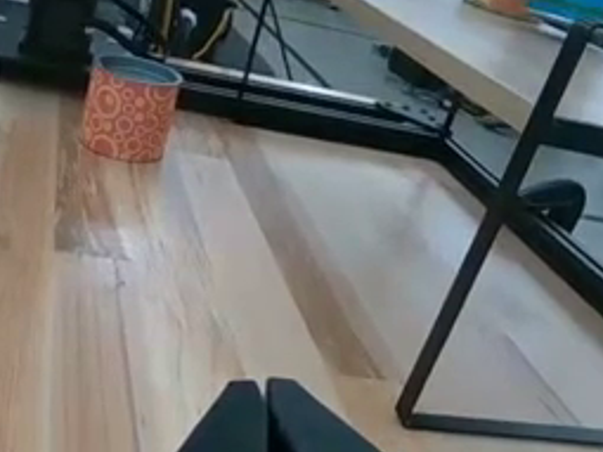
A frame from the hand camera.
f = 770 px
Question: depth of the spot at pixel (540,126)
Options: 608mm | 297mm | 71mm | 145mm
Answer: 297mm

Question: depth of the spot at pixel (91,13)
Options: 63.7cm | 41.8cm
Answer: 63.7cm

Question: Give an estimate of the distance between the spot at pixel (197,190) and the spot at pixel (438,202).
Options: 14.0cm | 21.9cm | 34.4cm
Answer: 21.9cm

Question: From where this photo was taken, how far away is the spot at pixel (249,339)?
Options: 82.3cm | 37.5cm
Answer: 37.5cm

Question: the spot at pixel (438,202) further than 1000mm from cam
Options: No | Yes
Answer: No

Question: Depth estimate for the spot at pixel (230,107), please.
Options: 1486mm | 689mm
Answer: 689mm

